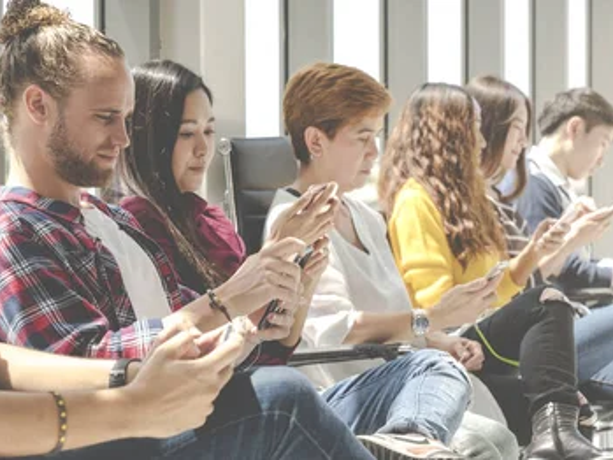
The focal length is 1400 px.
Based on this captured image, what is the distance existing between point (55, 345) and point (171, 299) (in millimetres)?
516

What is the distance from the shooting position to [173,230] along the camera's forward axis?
2.66 metres

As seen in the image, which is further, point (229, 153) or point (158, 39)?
point (158, 39)

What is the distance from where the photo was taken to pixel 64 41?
218 cm

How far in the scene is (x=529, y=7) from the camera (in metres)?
7.42

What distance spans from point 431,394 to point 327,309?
0.61 meters

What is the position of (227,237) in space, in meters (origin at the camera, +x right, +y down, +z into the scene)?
(-0.17, 0.02, 2.92)

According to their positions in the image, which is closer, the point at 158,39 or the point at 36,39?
the point at 36,39

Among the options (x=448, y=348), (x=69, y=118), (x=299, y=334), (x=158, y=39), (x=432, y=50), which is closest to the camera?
(x=69, y=118)

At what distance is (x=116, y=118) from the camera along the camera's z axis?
7.32ft

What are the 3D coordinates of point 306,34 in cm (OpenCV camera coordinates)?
(0, -71, 508)

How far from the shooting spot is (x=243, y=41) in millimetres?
4226

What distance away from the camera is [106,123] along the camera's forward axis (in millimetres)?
2219

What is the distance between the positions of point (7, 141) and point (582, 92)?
3602 millimetres

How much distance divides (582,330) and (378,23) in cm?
238

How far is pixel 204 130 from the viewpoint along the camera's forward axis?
9.31ft

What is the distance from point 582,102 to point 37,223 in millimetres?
3679

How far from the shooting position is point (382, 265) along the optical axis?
3.32 m

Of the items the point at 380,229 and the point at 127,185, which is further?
the point at 380,229

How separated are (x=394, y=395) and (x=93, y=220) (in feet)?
2.23

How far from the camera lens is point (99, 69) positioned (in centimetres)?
220

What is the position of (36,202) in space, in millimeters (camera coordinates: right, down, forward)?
(-415, -42, 2131)

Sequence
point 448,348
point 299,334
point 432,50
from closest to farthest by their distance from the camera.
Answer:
1. point 299,334
2. point 448,348
3. point 432,50
